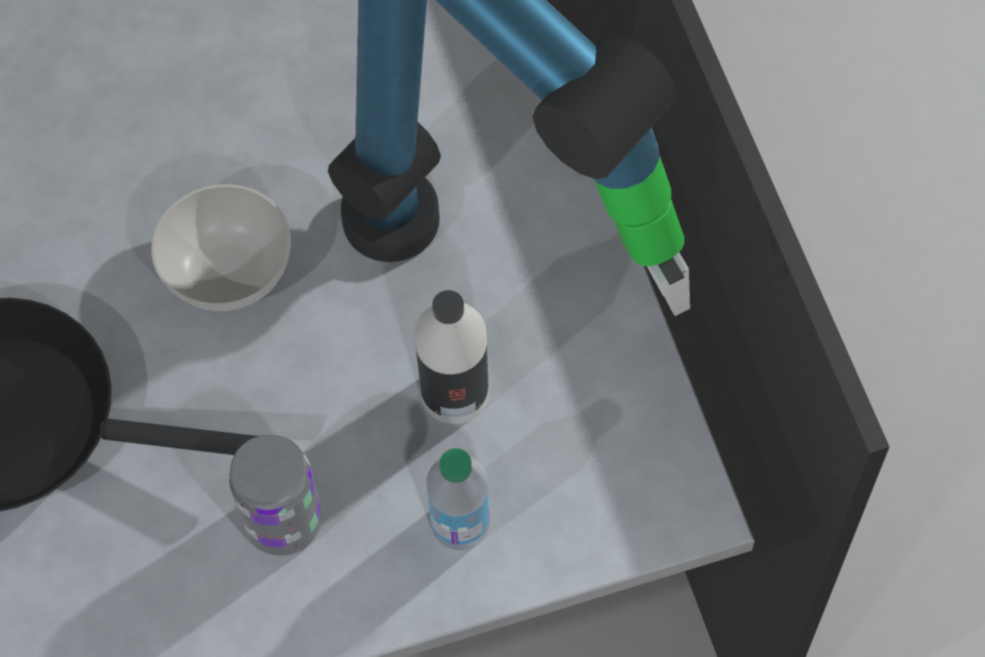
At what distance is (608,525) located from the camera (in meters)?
2.005

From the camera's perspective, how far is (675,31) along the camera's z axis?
2.102 meters

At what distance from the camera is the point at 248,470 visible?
74.55 inches

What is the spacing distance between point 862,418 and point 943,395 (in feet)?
3.974

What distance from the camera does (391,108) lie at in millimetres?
1895

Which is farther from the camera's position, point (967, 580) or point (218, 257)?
point (967, 580)

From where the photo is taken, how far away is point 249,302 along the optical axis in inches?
81.61

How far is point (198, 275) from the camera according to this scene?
2.136 meters

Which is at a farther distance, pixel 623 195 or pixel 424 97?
pixel 424 97

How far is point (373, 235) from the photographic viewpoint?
2119 millimetres

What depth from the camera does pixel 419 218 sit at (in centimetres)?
212.8

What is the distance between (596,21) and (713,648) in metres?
0.937

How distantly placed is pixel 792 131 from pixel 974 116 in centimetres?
29.6

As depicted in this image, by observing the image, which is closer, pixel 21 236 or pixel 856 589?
pixel 21 236

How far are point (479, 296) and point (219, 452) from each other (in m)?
0.330

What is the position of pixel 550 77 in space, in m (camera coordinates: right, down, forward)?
(0.046, -0.200, 1.605)

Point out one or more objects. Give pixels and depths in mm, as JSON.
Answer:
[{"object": "jar", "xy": [275, 495], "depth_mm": 1882}, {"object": "bowl", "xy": [222, 247], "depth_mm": 2152}]

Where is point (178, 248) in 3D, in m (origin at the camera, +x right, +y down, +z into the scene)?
(-0.333, -0.085, 2.133)
